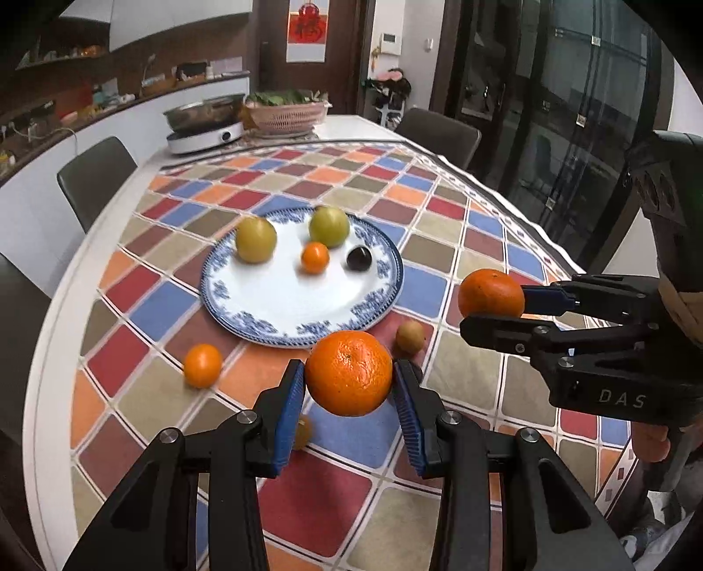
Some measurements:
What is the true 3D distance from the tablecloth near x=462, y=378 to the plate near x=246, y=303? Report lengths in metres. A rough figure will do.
0.21 m
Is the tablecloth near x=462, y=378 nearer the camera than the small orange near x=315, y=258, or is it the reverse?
The tablecloth
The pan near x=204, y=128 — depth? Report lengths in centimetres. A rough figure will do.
57 cm
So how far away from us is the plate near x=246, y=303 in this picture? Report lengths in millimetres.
246 mm
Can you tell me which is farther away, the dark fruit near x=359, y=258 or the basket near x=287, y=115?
The basket
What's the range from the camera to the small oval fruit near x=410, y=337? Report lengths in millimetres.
218 mm
